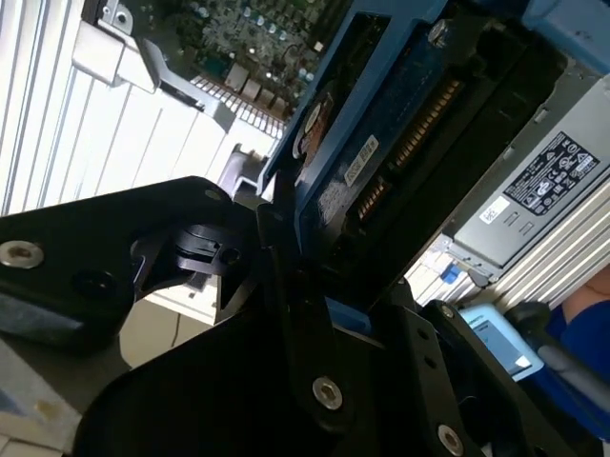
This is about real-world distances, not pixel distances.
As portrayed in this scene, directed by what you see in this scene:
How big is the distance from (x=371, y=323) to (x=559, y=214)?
319 mm

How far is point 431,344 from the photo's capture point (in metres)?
0.092

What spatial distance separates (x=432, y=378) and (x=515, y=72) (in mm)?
67

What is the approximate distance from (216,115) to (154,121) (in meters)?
0.199

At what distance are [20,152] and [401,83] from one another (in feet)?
1.782

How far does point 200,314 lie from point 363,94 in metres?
0.569

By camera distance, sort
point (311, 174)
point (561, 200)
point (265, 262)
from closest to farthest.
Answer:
point (265, 262), point (311, 174), point (561, 200)

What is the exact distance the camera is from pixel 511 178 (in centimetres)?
32.2

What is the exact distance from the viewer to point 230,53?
1.298 feet

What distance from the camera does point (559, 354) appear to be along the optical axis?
586mm

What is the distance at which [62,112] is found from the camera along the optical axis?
448 millimetres

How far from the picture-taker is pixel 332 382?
6.6 cm

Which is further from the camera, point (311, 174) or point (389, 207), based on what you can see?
point (311, 174)

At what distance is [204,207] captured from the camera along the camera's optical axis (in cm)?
9.7

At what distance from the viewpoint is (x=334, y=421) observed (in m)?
0.060

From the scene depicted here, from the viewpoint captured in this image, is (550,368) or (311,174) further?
(550,368)

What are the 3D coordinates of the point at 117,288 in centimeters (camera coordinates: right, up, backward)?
(-3.3, -1.0, -6.5)

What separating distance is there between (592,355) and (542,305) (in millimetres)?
158

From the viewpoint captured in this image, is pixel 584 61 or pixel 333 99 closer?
pixel 584 61

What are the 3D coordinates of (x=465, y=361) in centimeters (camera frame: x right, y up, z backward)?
(4.4, -3.6, -10.3)

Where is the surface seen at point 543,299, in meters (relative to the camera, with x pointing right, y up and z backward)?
(0.396, -0.112, -0.620)

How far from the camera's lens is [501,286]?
597 millimetres

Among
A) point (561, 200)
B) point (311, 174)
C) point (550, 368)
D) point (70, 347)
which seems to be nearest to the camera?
point (70, 347)
